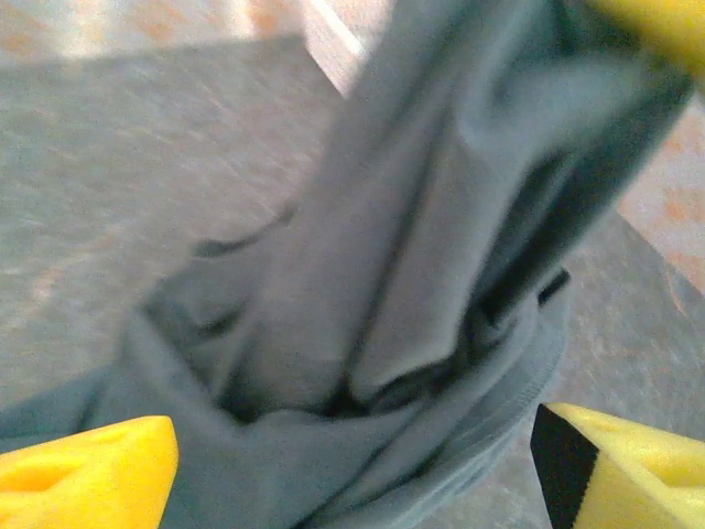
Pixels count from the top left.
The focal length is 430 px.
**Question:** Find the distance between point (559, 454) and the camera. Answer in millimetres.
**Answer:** Maybe 83 millimetres.

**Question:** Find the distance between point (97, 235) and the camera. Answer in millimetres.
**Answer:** Maybe 374 millimetres.

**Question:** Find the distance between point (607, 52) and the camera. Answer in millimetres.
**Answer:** Maybe 104 millimetres.

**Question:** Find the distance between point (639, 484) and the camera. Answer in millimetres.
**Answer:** Maybe 61 millimetres.

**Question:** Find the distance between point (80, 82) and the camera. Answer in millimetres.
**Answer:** Maybe 463 millimetres.

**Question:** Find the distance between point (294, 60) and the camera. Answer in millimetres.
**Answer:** Maybe 585 millimetres.

